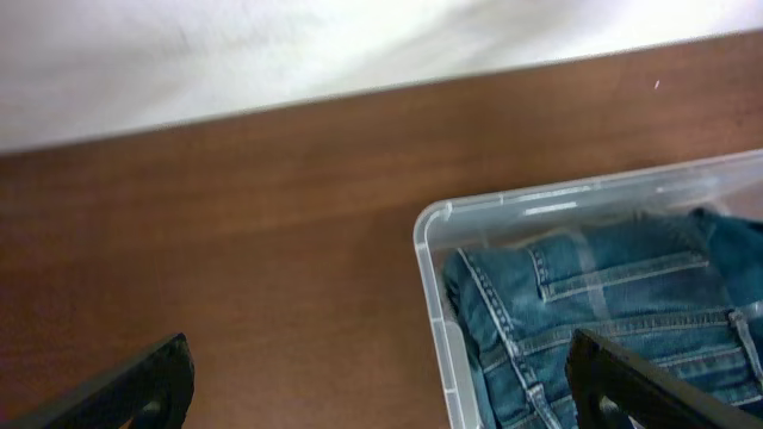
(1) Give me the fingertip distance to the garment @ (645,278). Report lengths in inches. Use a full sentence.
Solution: The straight-line distance between the gripper tips and the garment is 12.7 in.
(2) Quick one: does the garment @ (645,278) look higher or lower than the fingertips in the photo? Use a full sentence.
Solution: The garment @ (645,278) is higher in the photo.
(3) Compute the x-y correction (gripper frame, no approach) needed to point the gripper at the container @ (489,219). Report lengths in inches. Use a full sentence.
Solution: The in-plane displacement from the gripper axis to the container @ (489,219) amounts to 3.8 in to the right and 3.3 in down.
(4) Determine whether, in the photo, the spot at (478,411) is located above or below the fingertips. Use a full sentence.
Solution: In the photo, the spot at (478,411) is below the fingertips.
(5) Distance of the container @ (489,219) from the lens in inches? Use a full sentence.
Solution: From where the picture was taken, the container is about 13.7 in away.
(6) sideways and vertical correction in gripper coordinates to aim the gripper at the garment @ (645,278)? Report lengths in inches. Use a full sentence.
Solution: In the end effector's frame, pointing the fingers straight at the garment @ (645,278) calls for a shift of 8.8 in to the right and 4.7 in down.
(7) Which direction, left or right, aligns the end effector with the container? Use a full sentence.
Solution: To reach the container, the hand has to go right.
